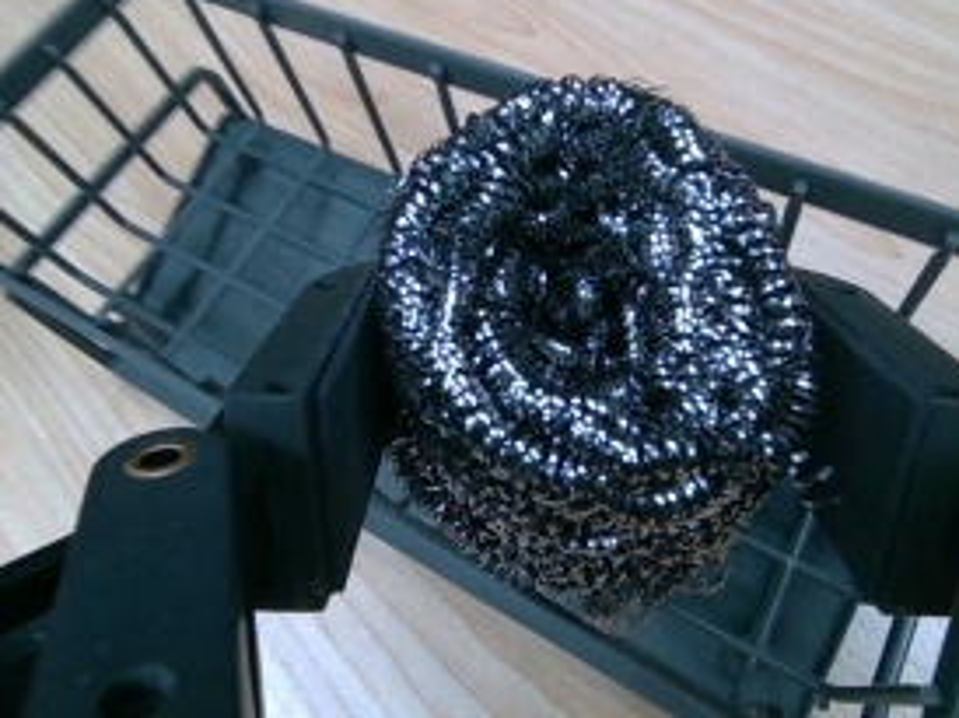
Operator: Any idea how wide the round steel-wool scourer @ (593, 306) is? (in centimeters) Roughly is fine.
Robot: approximately 5 cm
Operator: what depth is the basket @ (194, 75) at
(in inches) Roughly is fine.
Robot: approximately 9 in
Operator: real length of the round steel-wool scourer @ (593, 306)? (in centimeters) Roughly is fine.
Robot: approximately 7 cm
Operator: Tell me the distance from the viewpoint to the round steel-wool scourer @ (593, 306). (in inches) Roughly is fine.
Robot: approximately 3 in
